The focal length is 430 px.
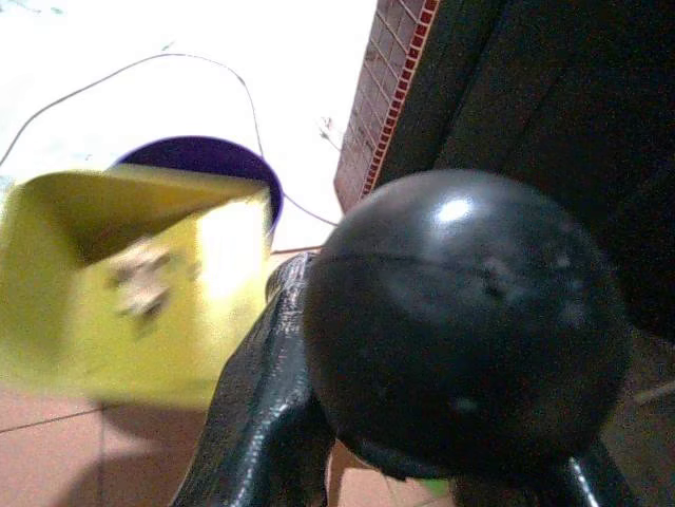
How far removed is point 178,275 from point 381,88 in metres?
0.546

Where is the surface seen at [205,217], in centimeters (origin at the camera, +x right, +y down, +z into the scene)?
(-15.1, -3.8, 48.9)

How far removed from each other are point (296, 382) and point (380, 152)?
33.13 inches

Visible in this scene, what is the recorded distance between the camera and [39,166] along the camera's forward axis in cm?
101.1

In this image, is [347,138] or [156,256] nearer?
[156,256]

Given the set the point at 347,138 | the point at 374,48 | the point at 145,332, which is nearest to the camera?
the point at 145,332

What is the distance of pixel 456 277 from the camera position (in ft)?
0.229

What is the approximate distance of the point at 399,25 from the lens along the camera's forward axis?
0.709 meters

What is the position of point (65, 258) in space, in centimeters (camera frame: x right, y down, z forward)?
(-28.7, 0.8, 45.3)

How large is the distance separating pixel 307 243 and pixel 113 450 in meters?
0.556

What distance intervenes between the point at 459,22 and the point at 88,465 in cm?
92.6

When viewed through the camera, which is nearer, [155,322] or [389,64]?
[155,322]

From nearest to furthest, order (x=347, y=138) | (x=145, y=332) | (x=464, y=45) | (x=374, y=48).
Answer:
1. (x=145, y=332)
2. (x=464, y=45)
3. (x=374, y=48)
4. (x=347, y=138)

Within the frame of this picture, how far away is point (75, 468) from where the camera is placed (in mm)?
722

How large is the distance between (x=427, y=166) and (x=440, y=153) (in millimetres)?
55

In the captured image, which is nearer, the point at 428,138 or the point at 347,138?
the point at 428,138

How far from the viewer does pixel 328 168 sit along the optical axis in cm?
118.6

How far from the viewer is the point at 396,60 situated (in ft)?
2.418

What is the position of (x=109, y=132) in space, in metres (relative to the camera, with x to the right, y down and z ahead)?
(-0.596, -0.306, 1.120)

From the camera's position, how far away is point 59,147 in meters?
1.059

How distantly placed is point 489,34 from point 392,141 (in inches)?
9.83

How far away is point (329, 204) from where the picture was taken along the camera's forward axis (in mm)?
1111

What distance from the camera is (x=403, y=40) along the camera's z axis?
27.73 inches
